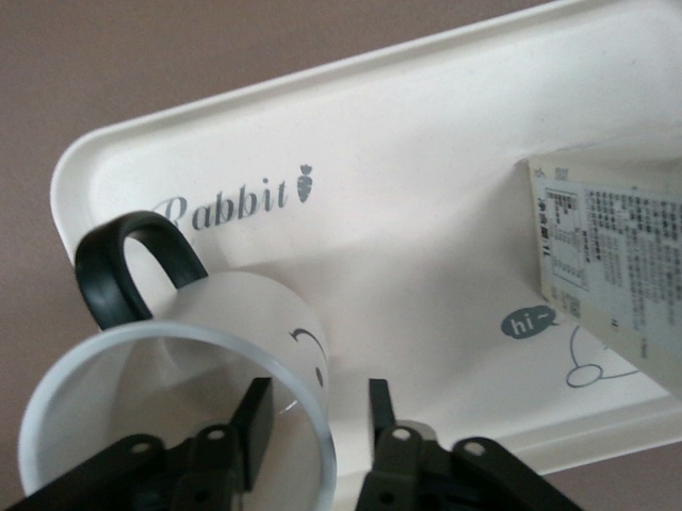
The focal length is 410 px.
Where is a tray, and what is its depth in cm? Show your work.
Pixel: (358, 180)
Edge pixels: (354, 57), (449, 444)
Size in pixels = √((449 − 354)² + (444 − 57)²) = 398 px
True size ≈ 20.0 cm
Distance from the camera = focal length × true size ÷ size in pixels = 410 × 20.0 ÷ 398 = 20.6 cm
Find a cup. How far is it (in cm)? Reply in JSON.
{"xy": [168, 372], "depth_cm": 19.4}
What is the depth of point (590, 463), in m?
0.228
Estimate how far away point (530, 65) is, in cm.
18.3
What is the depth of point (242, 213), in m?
0.195
